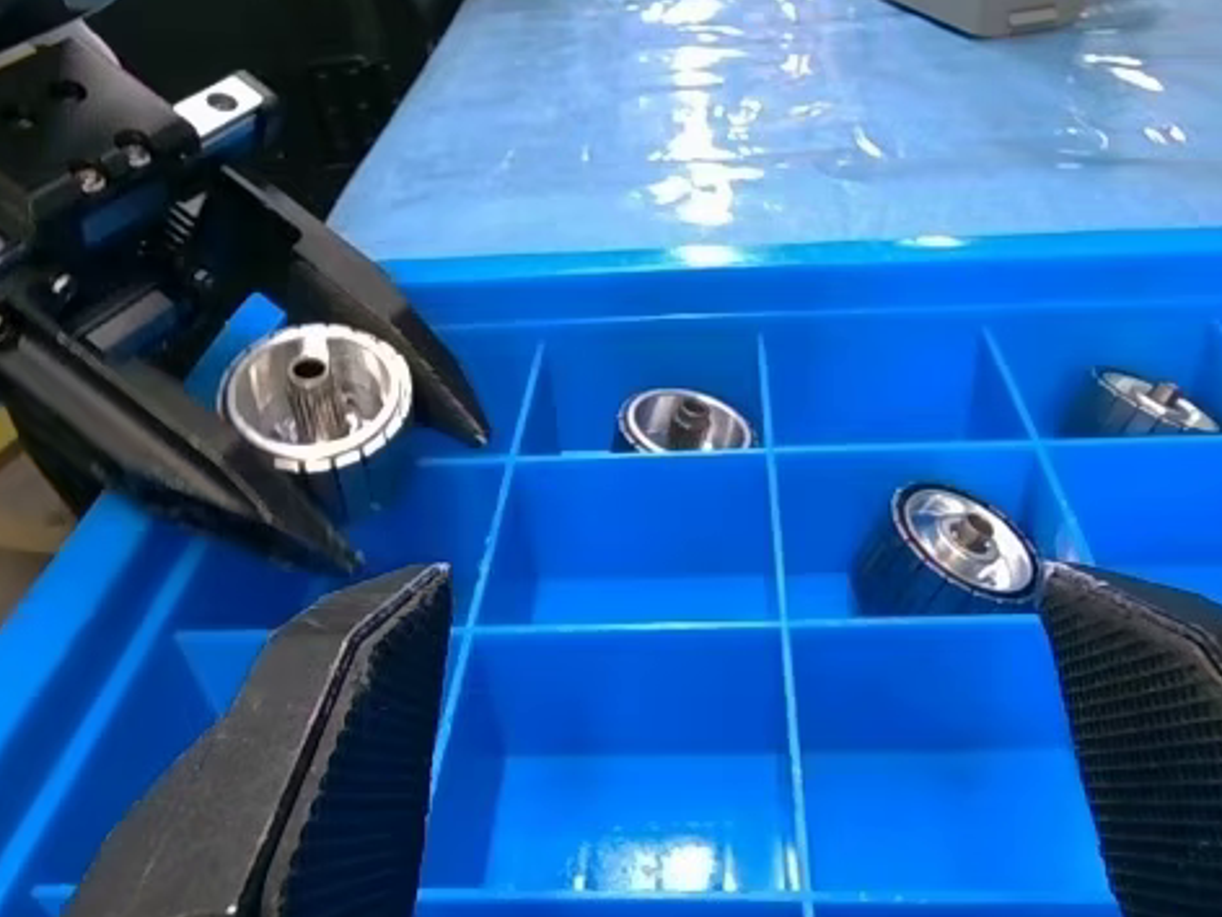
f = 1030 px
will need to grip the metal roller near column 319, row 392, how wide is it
approx. 1.4 inches
